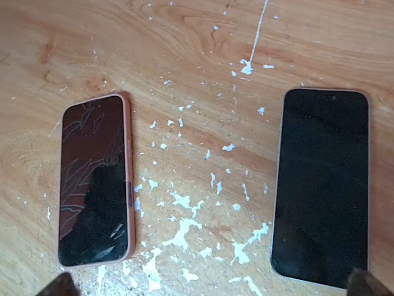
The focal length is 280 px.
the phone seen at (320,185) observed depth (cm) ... 22.7
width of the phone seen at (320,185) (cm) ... 7.0
